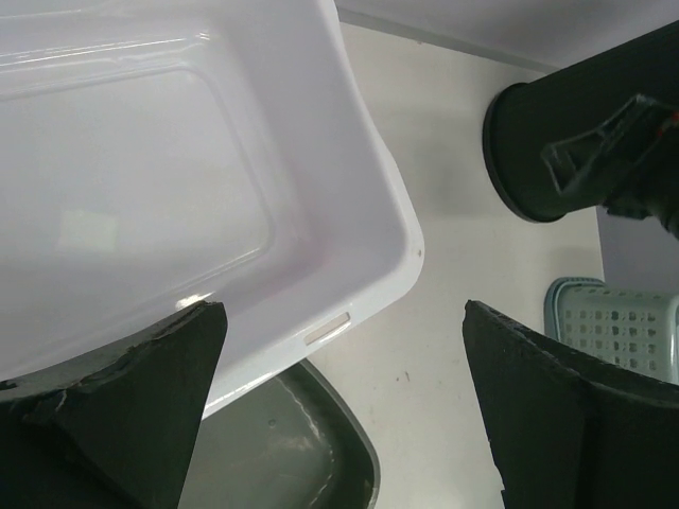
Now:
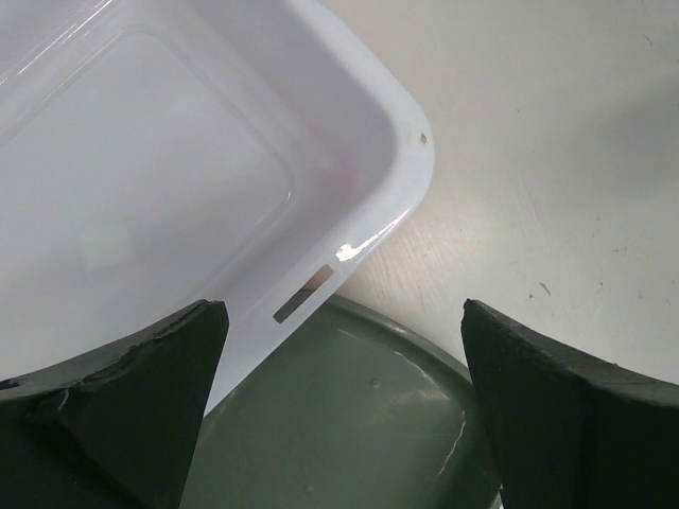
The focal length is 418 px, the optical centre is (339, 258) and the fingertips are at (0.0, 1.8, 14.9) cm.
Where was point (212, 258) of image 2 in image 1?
[184, 275]
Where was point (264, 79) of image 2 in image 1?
[282, 153]
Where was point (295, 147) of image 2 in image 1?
[285, 213]
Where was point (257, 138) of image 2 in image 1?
[257, 192]
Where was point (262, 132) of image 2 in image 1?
[263, 189]
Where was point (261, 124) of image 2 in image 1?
[264, 184]
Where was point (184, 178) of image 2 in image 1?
[185, 199]
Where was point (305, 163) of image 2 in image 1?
[287, 228]
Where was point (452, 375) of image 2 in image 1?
[337, 428]
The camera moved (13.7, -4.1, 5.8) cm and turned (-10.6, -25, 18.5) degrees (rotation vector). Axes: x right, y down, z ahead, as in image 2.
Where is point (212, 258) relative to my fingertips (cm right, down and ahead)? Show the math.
Same point in image 1: (184, 275)
Lens distortion: small
With the camera's turn undone = (184, 275) rotated by (10.6, 25, -18.5) degrees = (371, 216)
Disparity in x = 371 - 212 = 159 px
Pixels from centre = 371 - 339 = 32 px
Depth = (focal length * move right - pixels from centre * move ahead) / disparity = (418 * 13.7 - 32 * 5.8) / 159 = (5726.6 - 185.6) / 159 = 5541 / 159 = 34.8 cm
Right of the camera = (x - centre x) * depth / focal length = (212 - 339) * 34.8 / 418 = -10.6 cm
Down from the camera = (y - centre y) * depth / focal length = (258 - 258) * 34.8 / 418 = 0.0 cm
Offset = (right, down, depth) - fingertips = (-10.6, 0.0, 34.8) - (0.0, 1.8, 14.9) = (-10.6, -1.8, 19.9) cm
Would closing now pinch that exact spot? no
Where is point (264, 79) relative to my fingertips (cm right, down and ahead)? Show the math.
Same point in image 1: (282, 153)
Lens distortion: small
With the camera's turn undone = (282, 153) rotated by (10.6, 25, -18.5) degrees = (421, 58)
Disparity in x = 421 - 264 = 157 px
Pixels from centre = 421 - 339 = 82 px
Depth = (focal length * move right - pixels from centre * move ahead) / disparity = (418 * 13.7 - 82 * 5.8) / 157 = (5726.6 - 475.6) / 157 = 5251 / 157 = 33.4 cm
Right of the camera ~ -6.1 cm
Down from the camera ~ -14.5 cm
Offset = (right, down, depth) - fingertips = (-6.1, -14.5, 33.4) - (0.0, 1.8, 14.9) = (-6.1, -16.3, 18.5) cm
Would closing now pinch that exact spot? no
